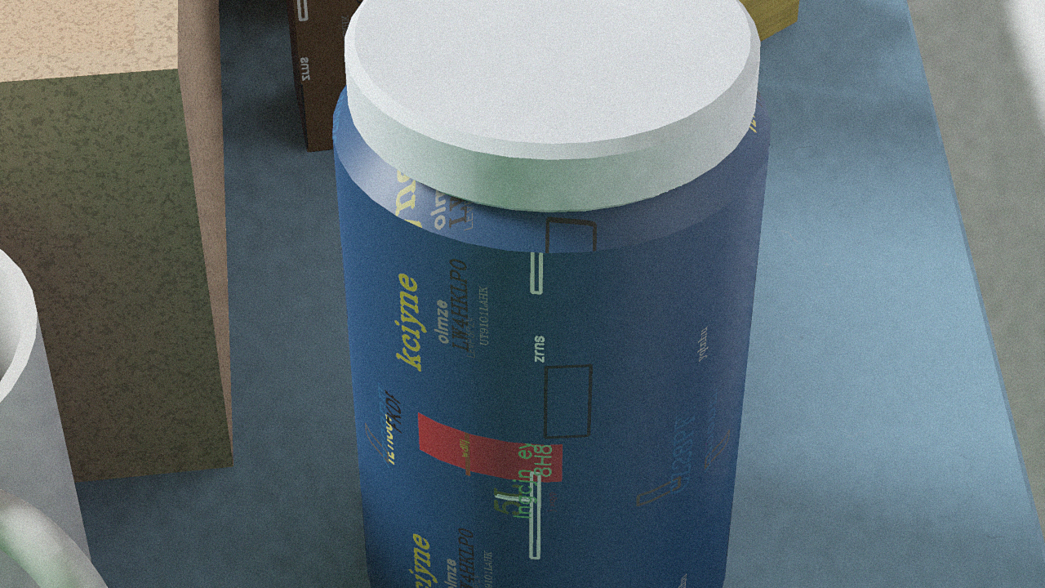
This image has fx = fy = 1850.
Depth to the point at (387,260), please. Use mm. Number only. 349
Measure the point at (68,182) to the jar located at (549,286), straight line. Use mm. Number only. 132
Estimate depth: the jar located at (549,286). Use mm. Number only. 335
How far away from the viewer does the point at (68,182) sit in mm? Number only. 411
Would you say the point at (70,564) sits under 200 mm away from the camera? no
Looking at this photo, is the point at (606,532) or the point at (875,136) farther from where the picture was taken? point at (875,136)
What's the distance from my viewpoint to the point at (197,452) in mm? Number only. 468
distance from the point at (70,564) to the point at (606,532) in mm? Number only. 107
